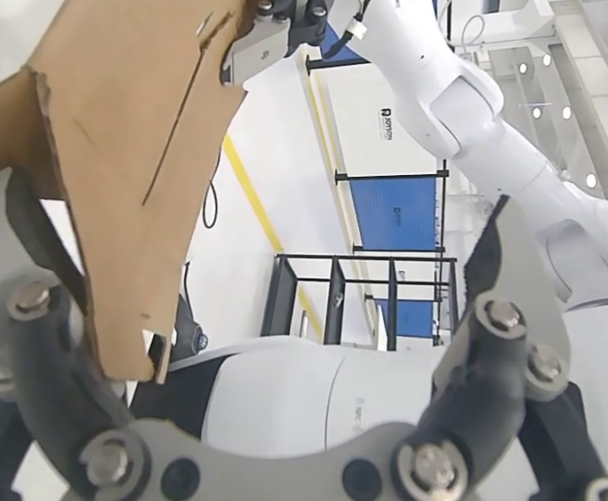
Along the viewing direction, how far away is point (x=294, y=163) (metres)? 3.153 m
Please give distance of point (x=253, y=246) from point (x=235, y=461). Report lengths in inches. 93.7 in
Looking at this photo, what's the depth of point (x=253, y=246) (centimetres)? 242.9 cm
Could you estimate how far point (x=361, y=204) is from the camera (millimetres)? 4290 mm
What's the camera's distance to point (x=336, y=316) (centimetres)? 271.9 cm
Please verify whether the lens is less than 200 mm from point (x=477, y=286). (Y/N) Y
